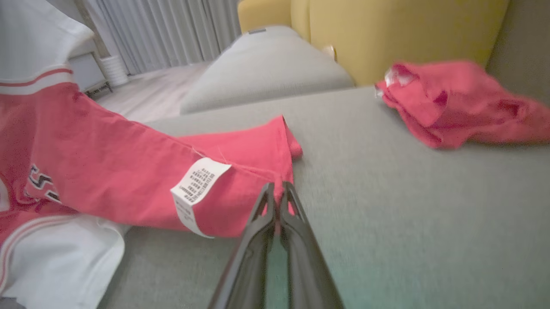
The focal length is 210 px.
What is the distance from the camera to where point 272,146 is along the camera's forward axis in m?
0.226

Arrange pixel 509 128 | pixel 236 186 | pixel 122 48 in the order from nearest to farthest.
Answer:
pixel 236 186 → pixel 509 128 → pixel 122 48

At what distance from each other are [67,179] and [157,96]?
90.53 inches

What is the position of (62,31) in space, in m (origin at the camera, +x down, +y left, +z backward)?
(-0.139, 0.210, -0.195)

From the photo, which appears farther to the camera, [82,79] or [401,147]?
[82,79]

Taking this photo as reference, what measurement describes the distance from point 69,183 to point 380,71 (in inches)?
25.62

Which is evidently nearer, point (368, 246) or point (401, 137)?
point (368, 246)

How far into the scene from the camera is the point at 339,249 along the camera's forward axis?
0.154m

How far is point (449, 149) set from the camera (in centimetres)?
21.5

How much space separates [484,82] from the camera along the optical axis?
24.2cm

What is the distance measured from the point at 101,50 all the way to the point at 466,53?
387.2 cm

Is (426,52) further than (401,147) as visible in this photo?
Yes

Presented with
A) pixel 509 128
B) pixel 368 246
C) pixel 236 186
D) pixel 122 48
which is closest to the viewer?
pixel 236 186

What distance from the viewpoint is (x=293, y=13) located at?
6.904 feet

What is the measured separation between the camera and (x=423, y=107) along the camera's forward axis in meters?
0.236

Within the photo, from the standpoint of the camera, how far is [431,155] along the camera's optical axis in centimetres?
21.3

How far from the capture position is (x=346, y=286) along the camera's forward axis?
137mm

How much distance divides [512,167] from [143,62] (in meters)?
4.473

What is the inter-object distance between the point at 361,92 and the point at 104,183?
386mm

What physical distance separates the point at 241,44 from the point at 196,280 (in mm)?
1448

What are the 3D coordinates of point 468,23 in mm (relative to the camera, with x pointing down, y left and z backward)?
(-343, -446, -459)

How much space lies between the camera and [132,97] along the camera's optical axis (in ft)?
7.447

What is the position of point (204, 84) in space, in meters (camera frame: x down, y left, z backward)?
(-0.288, 0.232, -0.693)
